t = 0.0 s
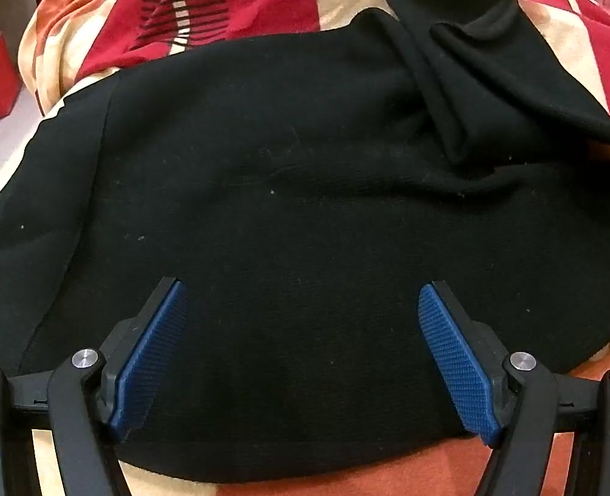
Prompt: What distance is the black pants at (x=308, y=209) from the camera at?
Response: 179 mm

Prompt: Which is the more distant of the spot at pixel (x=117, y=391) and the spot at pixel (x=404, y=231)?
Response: The spot at pixel (x=404, y=231)

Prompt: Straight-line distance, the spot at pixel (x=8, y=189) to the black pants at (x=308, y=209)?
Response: 167 mm

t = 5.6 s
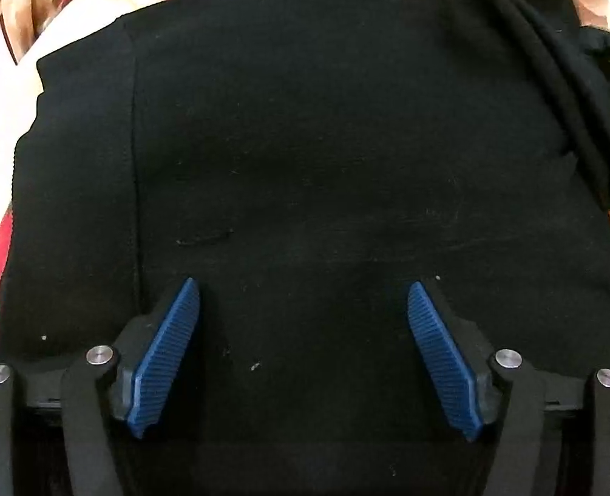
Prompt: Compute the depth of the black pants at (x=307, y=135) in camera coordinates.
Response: 137 mm

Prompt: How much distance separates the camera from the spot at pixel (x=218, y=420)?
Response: 106 mm

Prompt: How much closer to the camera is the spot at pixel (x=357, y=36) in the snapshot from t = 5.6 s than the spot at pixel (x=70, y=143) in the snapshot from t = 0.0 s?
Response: 31 mm

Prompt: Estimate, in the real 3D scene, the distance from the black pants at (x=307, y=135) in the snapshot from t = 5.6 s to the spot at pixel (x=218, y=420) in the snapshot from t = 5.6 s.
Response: 105 mm

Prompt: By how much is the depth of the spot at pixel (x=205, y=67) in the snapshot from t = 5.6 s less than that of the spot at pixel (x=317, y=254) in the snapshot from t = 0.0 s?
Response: 26 mm

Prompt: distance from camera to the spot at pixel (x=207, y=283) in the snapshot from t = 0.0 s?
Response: 158 mm

